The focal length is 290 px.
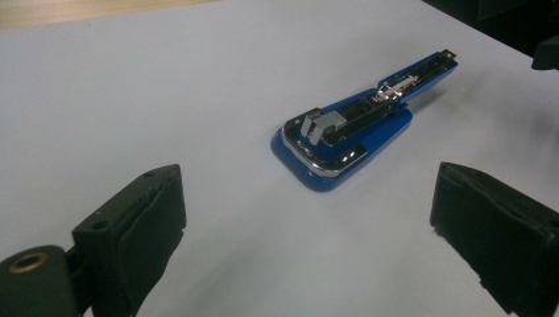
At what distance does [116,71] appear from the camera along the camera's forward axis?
22.2cm

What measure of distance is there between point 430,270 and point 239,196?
0.123 metres

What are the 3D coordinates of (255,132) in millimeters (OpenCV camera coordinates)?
(-17, -19, 212)

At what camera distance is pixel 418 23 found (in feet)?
1.425

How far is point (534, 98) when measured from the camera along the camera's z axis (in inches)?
13.90

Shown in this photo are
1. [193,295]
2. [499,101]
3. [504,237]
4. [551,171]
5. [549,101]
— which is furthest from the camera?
[549,101]

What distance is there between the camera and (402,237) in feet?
0.594

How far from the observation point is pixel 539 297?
0.060 metres

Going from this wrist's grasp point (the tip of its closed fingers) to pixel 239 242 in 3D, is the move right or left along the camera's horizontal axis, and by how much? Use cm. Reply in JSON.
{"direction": "left", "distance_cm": 3.2}

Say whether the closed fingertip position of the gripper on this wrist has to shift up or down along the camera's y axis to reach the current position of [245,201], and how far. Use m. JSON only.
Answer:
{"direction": "down", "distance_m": 0.020}

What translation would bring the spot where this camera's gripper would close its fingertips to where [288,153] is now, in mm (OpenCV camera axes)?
(-4, -9, 82)

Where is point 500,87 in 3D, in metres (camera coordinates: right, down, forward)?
(0.277, -0.087, 0.352)

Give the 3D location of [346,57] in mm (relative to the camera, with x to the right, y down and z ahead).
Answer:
(75, -111, 315)

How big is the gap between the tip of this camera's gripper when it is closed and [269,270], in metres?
0.066

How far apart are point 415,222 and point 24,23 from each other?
1.239 ft

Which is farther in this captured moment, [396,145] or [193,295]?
[396,145]

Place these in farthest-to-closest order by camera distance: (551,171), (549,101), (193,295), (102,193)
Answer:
(549,101), (551,171), (102,193), (193,295)

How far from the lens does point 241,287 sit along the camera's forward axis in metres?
0.142

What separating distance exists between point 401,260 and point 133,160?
0.569ft

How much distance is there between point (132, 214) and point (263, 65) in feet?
0.751

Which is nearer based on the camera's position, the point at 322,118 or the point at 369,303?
the point at 369,303

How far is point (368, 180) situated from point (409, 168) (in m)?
0.042

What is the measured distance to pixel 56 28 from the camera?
24.0 centimetres

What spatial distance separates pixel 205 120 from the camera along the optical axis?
209 millimetres

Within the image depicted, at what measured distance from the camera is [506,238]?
6.6cm

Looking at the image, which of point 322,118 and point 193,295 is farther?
point 322,118

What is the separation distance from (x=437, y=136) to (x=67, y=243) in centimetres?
28.1
